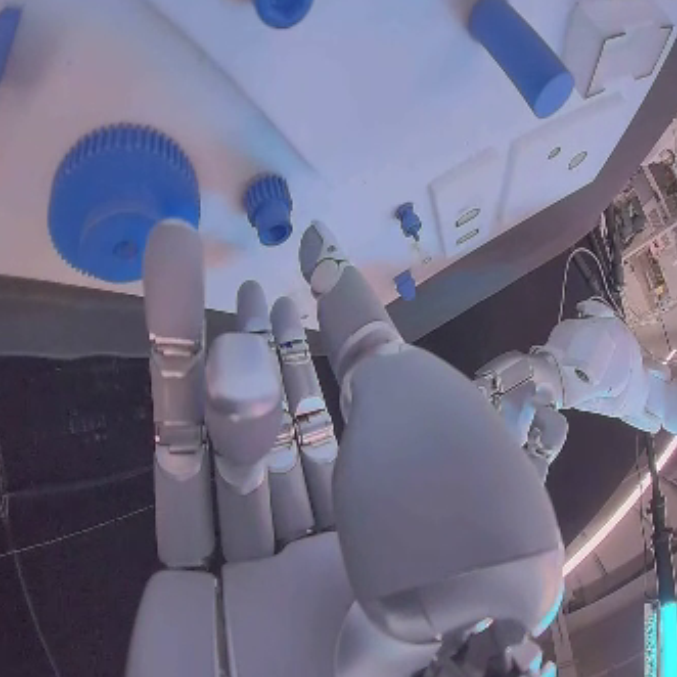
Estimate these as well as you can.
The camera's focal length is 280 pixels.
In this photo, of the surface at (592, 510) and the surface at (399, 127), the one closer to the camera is the surface at (399, 127).
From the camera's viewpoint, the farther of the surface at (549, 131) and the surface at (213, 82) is the surface at (549, 131).
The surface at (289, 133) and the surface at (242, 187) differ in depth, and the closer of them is the surface at (289, 133).
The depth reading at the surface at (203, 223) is 0.124 m.
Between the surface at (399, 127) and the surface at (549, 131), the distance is 0.130 m.
